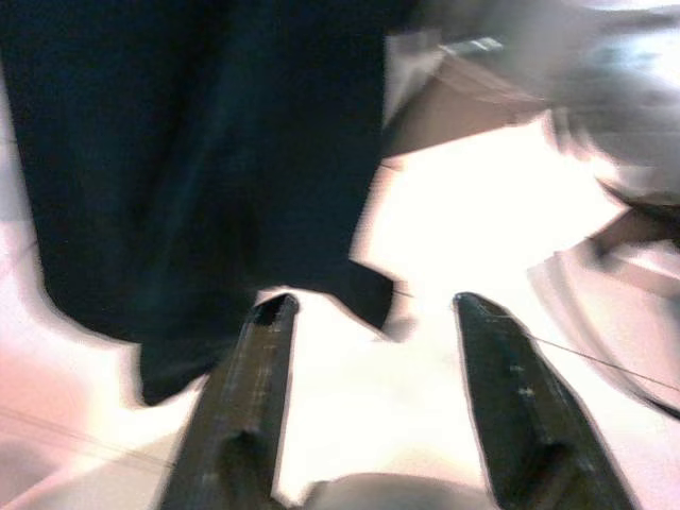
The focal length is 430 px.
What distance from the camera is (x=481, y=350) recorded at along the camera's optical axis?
87 mm

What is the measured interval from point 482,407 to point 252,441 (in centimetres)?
4.5

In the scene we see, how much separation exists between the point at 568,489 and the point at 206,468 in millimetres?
53

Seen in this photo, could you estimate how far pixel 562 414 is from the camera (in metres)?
0.068

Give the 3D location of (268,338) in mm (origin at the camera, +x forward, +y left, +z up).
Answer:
(81, 14, -16)

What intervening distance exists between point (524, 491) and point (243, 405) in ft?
0.158

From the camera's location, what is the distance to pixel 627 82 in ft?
0.476

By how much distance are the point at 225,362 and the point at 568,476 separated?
58 mm

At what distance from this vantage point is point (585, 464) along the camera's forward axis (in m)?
0.062

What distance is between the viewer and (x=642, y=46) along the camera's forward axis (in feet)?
0.460

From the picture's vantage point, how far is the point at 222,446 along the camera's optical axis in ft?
0.209

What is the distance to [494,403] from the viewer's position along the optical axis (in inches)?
3.13

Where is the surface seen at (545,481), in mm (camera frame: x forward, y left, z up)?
(66, -32, -36)

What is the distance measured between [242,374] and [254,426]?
0.010m

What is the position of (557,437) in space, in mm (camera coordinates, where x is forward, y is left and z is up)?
(65, -33, -28)

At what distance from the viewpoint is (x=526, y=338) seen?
85mm

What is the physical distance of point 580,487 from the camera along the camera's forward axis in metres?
0.061

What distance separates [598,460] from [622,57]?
0.139m
